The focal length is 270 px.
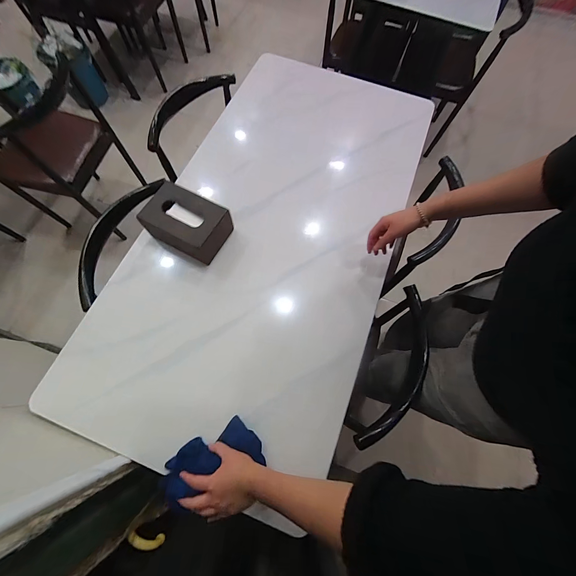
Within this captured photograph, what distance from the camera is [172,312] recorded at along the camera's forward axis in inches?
23.49

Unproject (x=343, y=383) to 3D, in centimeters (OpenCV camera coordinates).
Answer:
(11.2, 19.3, 54.4)

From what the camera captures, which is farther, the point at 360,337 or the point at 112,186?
the point at 112,186

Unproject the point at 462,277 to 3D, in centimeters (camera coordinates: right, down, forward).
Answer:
(92.7, -5.6, 143.5)

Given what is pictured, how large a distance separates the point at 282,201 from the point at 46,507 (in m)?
0.684

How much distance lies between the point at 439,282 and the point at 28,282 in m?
2.062

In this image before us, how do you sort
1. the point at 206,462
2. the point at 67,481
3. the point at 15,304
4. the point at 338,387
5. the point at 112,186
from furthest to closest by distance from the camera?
the point at 112,186 > the point at 15,304 > the point at 338,387 > the point at 206,462 > the point at 67,481

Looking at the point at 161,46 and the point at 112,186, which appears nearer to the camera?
the point at 112,186

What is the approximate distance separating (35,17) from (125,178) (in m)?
0.935

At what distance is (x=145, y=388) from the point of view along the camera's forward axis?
54.6 centimetres

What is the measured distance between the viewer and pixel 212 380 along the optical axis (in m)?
0.550

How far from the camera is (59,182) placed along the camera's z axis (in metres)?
1.016

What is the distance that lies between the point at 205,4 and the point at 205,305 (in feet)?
6.857

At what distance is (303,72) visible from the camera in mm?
838

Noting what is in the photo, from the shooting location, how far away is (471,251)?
139.0cm

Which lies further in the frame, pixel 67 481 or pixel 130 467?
pixel 130 467

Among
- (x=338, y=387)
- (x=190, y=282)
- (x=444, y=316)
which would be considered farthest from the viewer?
(x=444, y=316)

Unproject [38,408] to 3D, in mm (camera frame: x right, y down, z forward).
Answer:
(-481, 233, 521)

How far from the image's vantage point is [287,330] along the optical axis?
0.596m

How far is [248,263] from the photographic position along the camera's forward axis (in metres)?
0.646

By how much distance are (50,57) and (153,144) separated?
4.254ft

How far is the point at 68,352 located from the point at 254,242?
460 mm

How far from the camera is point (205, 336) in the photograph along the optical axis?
0.580 m
